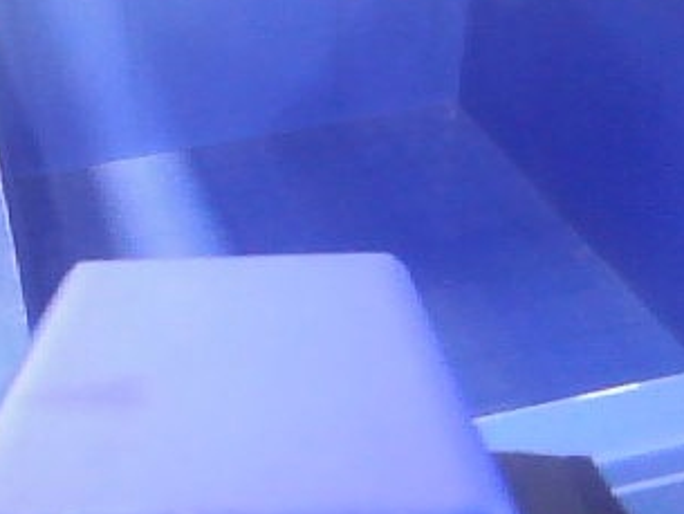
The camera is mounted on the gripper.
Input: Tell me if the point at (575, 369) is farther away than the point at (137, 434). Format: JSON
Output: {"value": true}
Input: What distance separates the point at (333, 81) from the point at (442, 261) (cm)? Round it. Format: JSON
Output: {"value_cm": 17}
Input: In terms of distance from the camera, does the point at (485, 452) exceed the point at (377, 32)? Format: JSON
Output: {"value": false}
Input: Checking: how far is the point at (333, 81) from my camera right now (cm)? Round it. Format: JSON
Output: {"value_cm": 74}
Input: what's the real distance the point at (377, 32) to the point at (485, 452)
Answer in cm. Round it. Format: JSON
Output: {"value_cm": 66}
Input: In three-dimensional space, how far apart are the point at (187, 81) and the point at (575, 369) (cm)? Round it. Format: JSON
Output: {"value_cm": 30}
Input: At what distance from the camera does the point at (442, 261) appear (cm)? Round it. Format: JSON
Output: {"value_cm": 63}
